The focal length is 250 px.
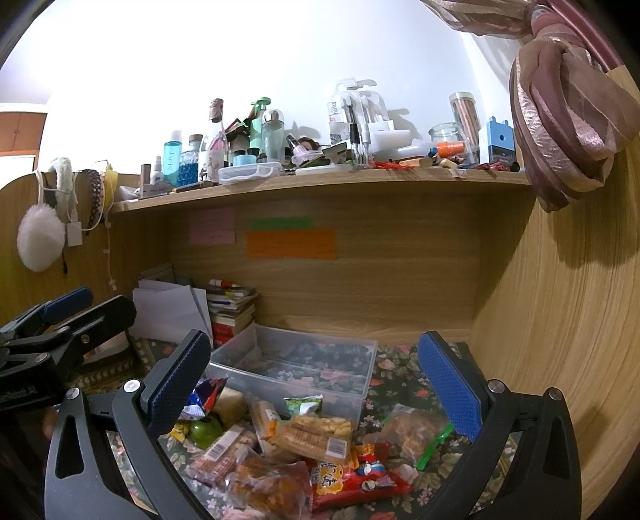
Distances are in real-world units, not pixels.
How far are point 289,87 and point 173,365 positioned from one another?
23.99 inches

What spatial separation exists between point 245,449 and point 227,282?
411mm

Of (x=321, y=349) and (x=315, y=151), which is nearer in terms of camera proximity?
(x=315, y=151)

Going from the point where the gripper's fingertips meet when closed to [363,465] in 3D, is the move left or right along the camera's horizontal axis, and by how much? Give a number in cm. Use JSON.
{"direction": "right", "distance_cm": 5.3}

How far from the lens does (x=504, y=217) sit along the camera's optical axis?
1.059 ft

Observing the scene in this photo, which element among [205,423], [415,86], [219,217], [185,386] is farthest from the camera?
[219,217]

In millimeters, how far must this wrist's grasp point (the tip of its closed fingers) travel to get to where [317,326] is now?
443

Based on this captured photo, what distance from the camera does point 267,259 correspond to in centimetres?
55.6

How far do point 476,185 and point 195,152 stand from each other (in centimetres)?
45.1

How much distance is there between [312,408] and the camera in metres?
0.28

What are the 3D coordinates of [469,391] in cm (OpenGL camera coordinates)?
(5.1, -4.1, -6.1)

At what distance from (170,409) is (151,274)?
606mm

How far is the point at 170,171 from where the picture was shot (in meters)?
0.44

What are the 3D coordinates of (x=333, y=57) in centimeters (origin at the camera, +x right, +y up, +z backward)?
(4.8, 49.8, -43.2)

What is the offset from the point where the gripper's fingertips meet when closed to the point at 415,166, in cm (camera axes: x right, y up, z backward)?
(11.8, 15.2, -12.5)

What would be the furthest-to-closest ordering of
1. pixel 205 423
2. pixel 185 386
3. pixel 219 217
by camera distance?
pixel 219 217
pixel 205 423
pixel 185 386

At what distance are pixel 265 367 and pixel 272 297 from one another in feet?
0.56

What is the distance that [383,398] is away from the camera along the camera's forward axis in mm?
356

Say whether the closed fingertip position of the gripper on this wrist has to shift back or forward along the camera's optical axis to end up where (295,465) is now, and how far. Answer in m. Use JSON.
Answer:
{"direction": "forward", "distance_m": 0.065}

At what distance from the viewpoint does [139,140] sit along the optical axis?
0.60 metres

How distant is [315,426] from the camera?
249 millimetres

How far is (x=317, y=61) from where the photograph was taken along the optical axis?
44.4cm

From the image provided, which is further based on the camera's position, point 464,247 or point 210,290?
point 210,290

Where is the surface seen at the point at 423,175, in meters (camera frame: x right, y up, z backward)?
(0.127, 0.104, -0.250)

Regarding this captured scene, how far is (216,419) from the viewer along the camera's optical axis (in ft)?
0.89

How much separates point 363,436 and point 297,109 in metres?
0.64

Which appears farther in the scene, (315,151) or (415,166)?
(315,151)
